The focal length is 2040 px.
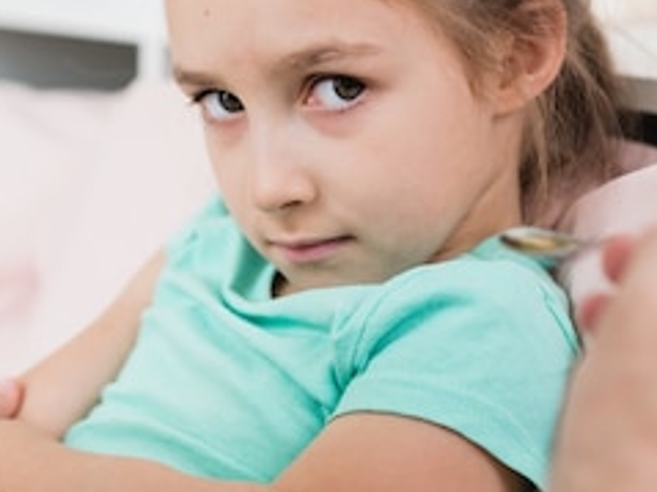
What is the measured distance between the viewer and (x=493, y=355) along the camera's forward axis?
0.91 metres

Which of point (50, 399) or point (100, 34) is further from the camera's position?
point (100, 34)

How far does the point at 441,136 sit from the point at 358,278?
0.08 meters

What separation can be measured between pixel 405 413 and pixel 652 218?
0.19m

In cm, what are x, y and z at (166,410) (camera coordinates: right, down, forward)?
(-8, 8, 103)

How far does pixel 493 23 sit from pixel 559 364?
20cm

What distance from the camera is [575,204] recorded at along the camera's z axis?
108 centimetres

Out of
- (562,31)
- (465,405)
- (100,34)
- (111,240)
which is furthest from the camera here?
(100,34)

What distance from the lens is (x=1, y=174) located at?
1.53 meters

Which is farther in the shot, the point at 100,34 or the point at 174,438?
the point at 100,34

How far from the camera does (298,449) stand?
39.0 inches

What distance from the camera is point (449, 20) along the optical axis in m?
1.01

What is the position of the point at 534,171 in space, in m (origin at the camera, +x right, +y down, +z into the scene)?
(0.11, -0.04, 1.10)

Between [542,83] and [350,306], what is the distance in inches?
6.5

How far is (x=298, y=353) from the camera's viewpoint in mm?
1011

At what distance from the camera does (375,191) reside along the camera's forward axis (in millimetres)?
993

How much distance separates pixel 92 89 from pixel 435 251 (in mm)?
850

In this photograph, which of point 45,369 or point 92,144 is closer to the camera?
point 45,369

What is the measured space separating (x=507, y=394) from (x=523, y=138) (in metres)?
0.22

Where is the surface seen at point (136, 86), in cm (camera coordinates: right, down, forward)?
(-13, -11, 140)

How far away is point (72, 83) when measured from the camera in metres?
1.85

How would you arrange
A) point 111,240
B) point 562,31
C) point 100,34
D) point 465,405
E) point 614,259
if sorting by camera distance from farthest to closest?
point 100,34, point 111,240, point 562,31, point 465,405, point 614,259

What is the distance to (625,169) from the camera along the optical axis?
3.67 ft
